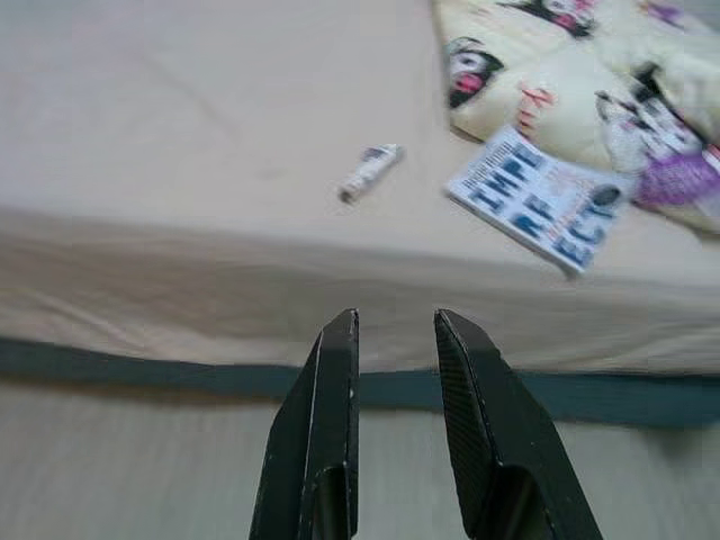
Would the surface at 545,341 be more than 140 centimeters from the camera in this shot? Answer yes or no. no
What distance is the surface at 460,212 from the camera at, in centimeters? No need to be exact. ~61 centimeters
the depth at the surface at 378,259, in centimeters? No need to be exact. ~55 centimeters
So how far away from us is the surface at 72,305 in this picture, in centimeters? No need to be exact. ~62 centimeters
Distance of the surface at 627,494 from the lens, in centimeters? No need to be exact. ~86 centimeters
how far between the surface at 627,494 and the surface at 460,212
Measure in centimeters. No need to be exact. ~68 centimeters
